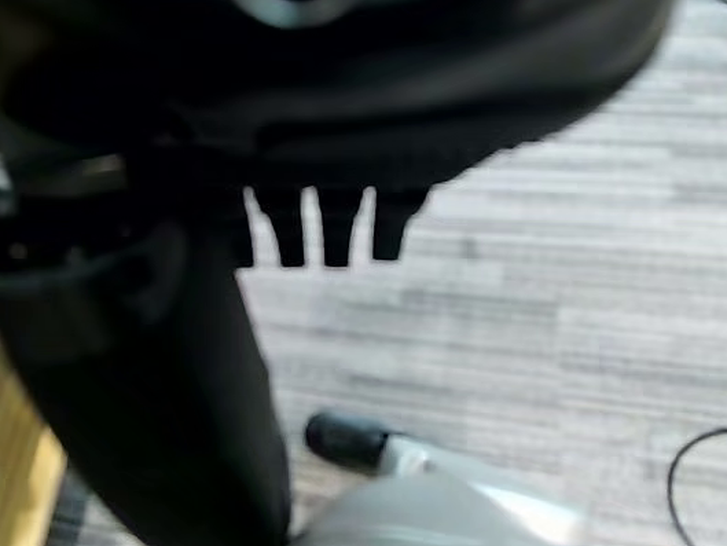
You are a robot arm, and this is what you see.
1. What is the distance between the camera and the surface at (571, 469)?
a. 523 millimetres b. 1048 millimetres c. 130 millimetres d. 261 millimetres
a
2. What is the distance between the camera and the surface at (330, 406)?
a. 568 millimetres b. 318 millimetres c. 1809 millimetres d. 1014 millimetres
a
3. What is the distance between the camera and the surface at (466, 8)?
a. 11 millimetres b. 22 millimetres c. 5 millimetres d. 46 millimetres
d
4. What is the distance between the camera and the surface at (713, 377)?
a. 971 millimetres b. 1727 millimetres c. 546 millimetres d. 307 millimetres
c
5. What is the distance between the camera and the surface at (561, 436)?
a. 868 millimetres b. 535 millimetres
b
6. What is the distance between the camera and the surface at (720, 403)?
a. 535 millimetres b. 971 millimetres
a
